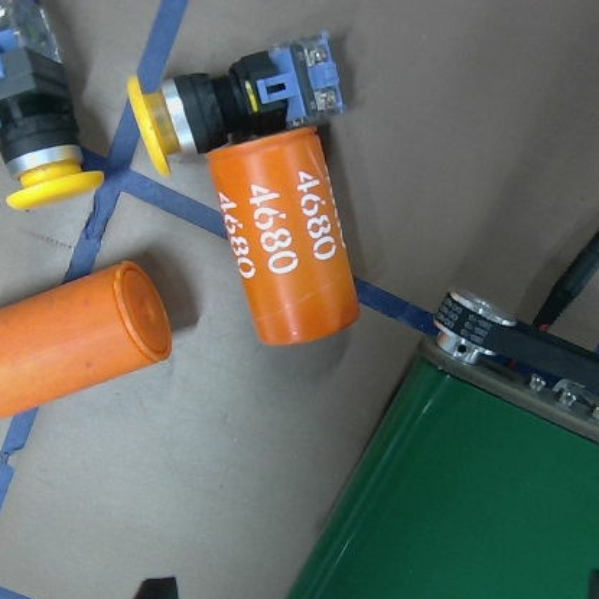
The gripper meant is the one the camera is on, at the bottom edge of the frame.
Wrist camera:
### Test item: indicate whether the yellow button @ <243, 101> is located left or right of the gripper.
left

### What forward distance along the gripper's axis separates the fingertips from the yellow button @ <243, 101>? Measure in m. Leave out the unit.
0.108

